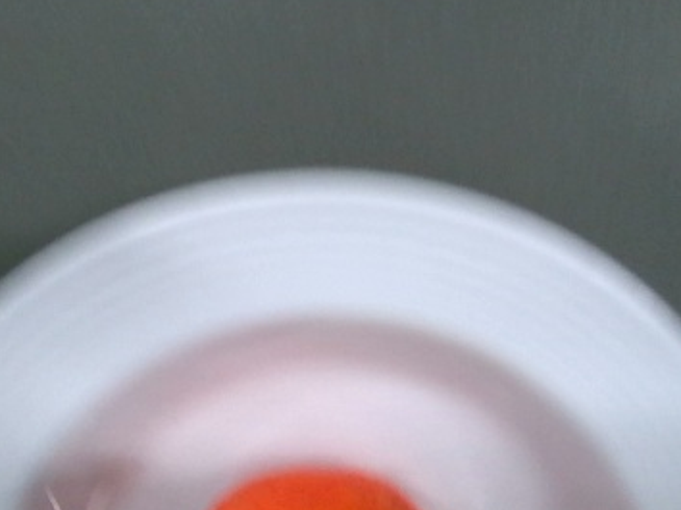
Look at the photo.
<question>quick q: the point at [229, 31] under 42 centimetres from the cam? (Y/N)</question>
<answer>Y</answer>
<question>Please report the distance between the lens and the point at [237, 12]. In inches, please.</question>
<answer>7.2 inches</answer>
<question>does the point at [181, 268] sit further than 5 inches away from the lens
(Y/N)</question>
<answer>Y</answer>
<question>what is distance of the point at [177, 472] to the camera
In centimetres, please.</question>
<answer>18.7 centimetres</answer>
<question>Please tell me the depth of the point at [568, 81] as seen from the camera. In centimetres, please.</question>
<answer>18.5 centimetres</answer>
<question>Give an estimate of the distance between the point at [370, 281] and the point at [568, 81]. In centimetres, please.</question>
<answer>7.1 centimetres</answer>
